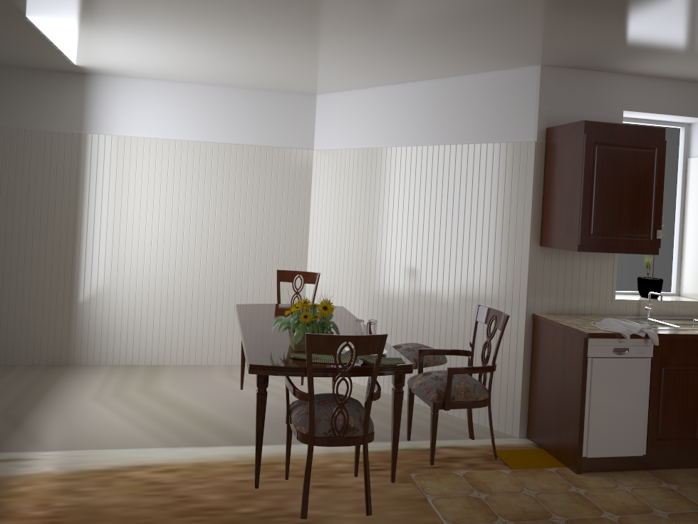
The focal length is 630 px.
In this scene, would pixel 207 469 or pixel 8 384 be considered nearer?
pixel 207 469

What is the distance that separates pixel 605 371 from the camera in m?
3.66

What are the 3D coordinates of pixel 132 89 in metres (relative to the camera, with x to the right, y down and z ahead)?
(-1.84, -1.47, 5.27)

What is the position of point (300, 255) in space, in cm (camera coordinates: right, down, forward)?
(-44, -6, 571)

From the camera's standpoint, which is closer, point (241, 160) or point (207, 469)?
point (207, 469)

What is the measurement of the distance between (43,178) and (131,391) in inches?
75.7

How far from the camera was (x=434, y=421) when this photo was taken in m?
3.18

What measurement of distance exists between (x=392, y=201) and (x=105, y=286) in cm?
254

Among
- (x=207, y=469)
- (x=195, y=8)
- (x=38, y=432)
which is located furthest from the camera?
(x=38, y=432)

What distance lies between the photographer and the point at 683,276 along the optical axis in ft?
15.3

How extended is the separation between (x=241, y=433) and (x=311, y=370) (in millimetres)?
1701

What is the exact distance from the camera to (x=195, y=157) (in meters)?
5.42

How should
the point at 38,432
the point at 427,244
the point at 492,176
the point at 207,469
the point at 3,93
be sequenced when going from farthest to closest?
the point at 3,93
the point at 427,244
the point at 492,176
the point at 38,432
the point at 207,469

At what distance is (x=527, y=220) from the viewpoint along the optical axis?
163 inches

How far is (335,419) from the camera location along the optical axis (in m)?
2.63

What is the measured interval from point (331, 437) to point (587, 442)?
1800 millimetres

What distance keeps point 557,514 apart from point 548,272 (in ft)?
5.09

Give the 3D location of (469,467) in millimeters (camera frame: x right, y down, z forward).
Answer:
(694, 1172, 3730)

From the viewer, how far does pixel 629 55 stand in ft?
12.0

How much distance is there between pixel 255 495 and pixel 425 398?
972mm

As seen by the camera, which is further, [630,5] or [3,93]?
[3,93]

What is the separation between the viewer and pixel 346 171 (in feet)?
17.5

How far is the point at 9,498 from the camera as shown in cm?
307
